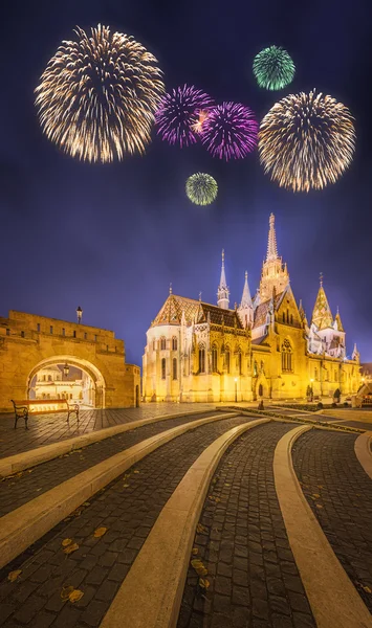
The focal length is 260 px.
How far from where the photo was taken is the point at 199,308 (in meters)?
38.4

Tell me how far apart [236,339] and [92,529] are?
116 ft

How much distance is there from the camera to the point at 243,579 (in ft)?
10.2

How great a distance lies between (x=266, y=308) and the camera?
167 feet

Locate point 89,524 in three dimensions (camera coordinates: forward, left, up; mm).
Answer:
(4020, 1467, -3213)

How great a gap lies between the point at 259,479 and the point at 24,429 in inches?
335

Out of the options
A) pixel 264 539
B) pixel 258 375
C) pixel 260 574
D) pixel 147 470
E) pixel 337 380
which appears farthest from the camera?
pixel 337 380

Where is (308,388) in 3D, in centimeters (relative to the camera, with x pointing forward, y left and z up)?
(4362, -2025, -1237)

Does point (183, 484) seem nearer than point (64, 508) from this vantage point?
No

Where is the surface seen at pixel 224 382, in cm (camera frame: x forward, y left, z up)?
(3541, -520, -920)

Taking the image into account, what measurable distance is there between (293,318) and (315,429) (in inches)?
1487

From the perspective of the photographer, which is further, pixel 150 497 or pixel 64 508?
pixel 150 497

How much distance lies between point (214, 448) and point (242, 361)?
3102 centimetres

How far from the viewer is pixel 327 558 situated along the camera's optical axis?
3.37 meters

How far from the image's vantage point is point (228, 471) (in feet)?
22.8

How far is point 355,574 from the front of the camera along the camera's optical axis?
3320 millimetres

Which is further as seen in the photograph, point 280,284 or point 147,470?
point 280,284

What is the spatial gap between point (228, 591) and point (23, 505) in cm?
318

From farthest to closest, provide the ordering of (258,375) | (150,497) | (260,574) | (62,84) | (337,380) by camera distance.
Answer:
(337,380)
(258,375)
(62,84)
(150,497)
(260,574)

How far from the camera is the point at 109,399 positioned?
18766 millimetres

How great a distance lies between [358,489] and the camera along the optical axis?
602 cm

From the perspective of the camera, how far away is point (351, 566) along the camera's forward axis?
3.45 metres

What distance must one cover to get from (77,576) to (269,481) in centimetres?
460
